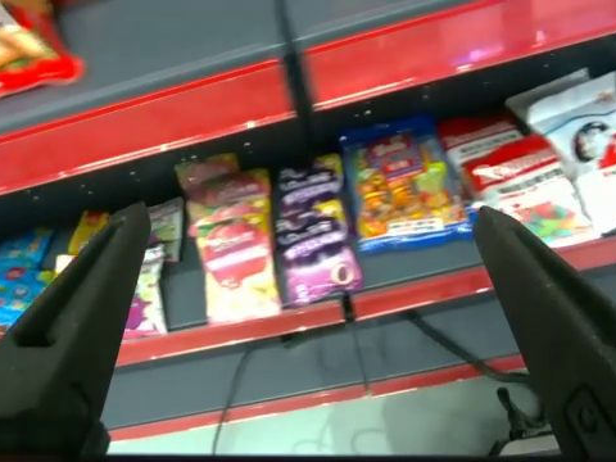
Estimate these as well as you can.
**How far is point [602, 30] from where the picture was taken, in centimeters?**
Estimated at 27.5 centimeters.

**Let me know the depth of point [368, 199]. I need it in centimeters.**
That's 65.5 centimeters.

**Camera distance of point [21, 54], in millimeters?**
295 millimeters.

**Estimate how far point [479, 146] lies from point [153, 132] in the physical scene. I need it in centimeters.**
Just about 54.4 centimeters.

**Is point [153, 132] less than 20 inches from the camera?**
yes

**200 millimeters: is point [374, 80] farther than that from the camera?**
yes

